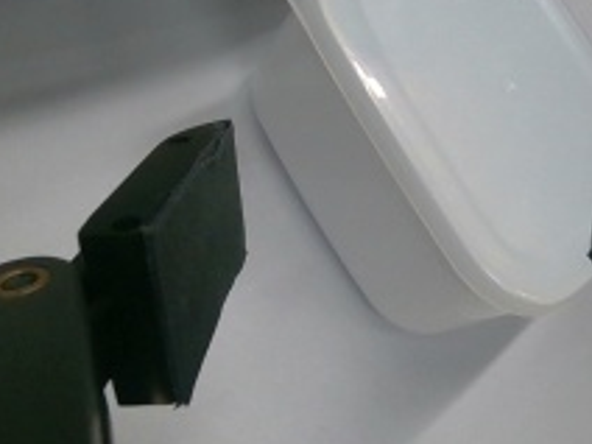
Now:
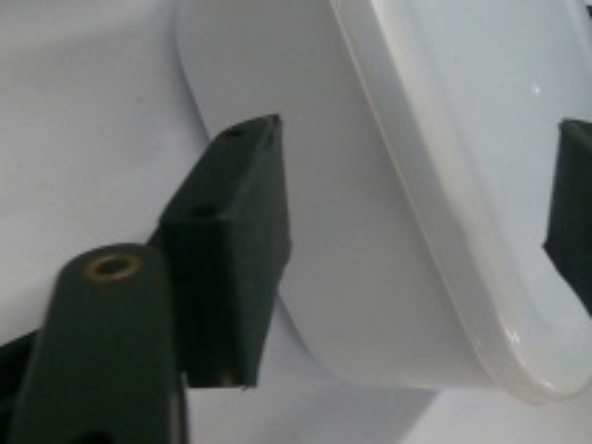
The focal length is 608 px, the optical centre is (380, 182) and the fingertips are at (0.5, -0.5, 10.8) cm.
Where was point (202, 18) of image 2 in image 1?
[265, 84]
